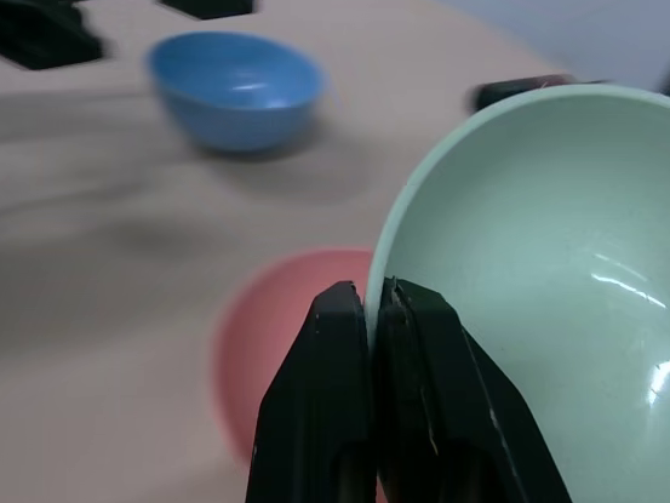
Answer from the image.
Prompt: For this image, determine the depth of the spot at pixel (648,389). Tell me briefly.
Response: 13.0 cm or so.

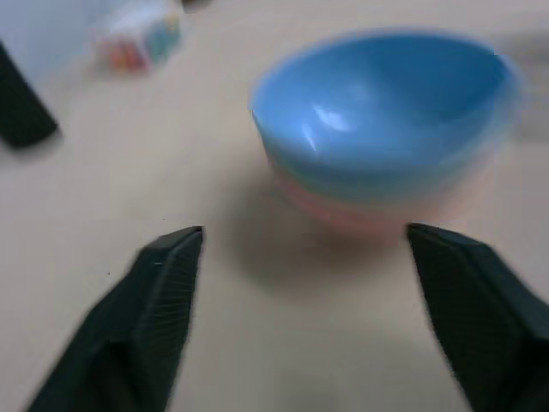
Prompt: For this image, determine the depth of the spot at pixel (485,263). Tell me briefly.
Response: 7.0 cm or so.

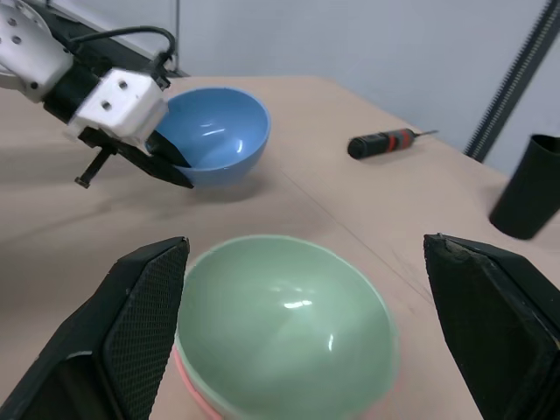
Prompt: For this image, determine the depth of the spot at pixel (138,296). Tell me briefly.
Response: 6.7 cm or so.

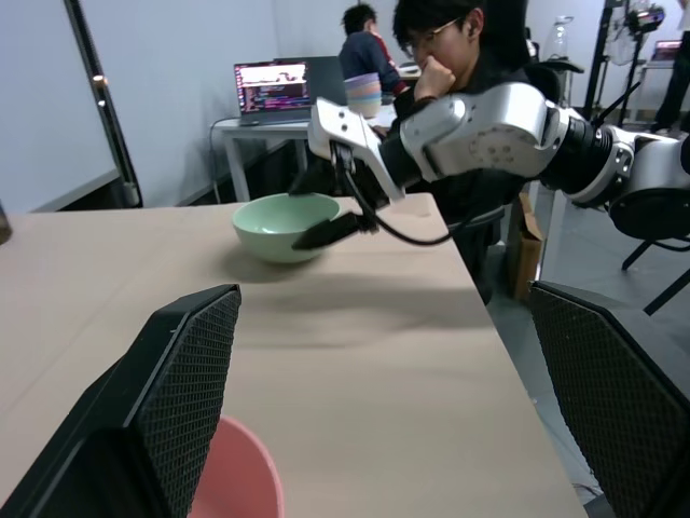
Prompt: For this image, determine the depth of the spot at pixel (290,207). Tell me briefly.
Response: 56.5 cm or so.

